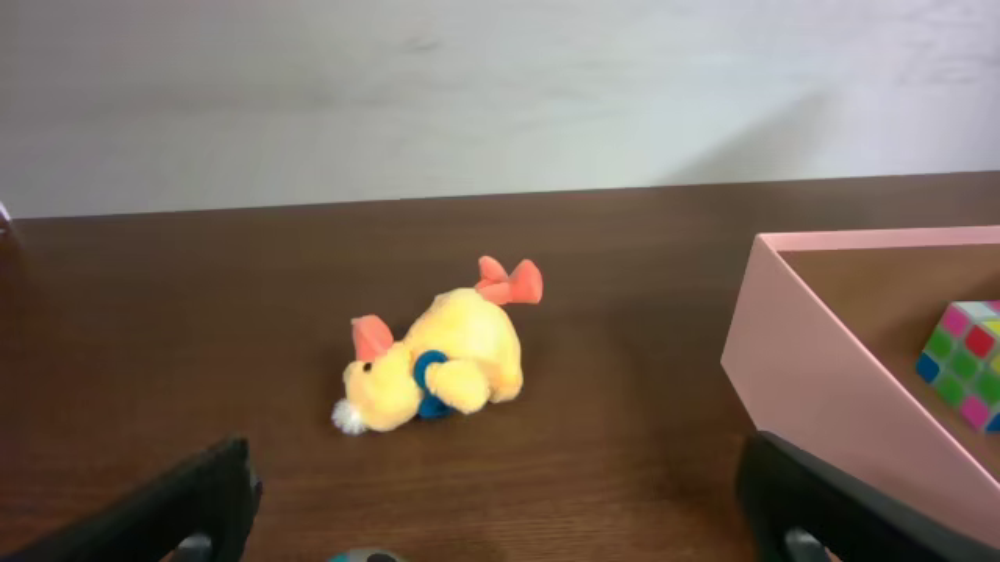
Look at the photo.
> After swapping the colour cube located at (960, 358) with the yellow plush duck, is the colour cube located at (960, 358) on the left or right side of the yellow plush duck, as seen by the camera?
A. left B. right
A
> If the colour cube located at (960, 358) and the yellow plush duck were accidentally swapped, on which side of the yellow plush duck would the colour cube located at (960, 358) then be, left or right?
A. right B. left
B
